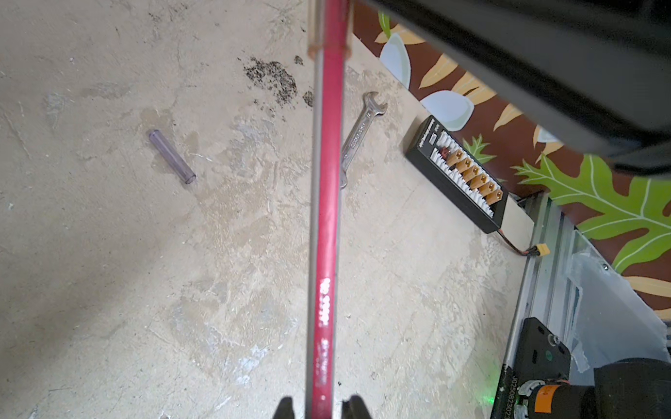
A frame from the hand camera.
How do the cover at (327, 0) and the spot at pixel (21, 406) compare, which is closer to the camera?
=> the cover at (327, 0)
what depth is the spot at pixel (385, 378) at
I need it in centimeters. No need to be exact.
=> 28 centimeters
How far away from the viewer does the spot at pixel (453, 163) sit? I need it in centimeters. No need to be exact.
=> 41 centimeters
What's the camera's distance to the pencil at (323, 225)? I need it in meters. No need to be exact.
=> 0.07 meters
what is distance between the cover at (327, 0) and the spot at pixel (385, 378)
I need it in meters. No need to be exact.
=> 0.28 meters
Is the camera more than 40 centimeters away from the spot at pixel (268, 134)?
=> no
